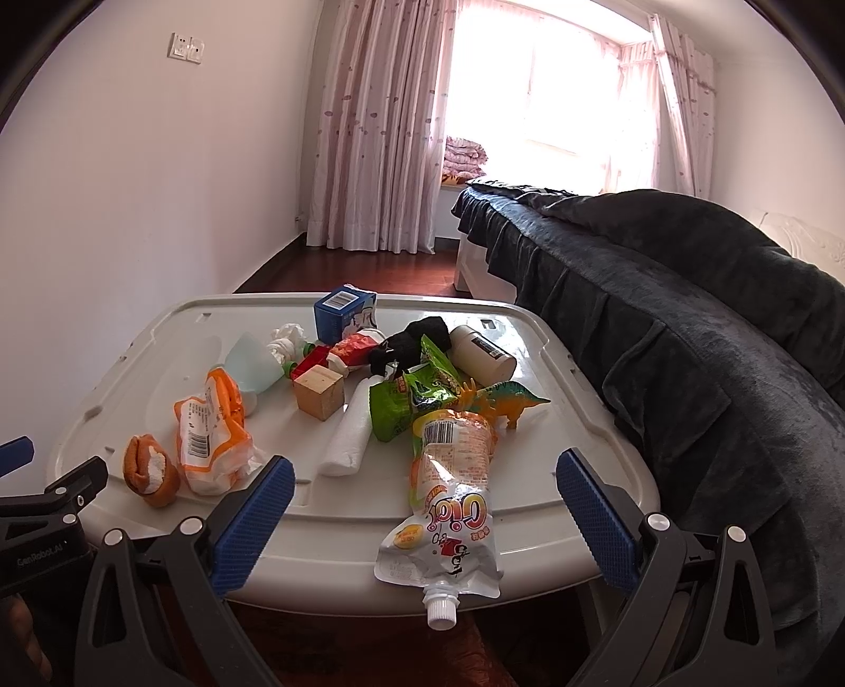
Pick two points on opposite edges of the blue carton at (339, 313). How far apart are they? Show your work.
Real span ~ 8.3 cm
Edges: (316, 324), (376, 298)
Span in the image = sqrt((376 - 316)**2 + (324 - 298)**2) = 65 px
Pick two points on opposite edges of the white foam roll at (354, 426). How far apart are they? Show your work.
Real span ~ 2.7 cm
Edges: (341, 421), (371, 433)
Span in the image = sqrt((371 - 341)**2 + (433 - 421)**2) = 32 px
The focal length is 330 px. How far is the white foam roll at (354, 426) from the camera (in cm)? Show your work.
Distance from the camera = focal length * real span / span in the image = 330 * 2.7 / 32 = 27.8 cm
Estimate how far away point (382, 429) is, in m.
0.271
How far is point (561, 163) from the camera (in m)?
2.013
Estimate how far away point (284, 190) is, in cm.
144.9
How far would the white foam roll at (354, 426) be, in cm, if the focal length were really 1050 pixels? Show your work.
Distance from the camera = focal length * real span / span in the image = 1050 * 2.7 / 32 = 88.6 cm
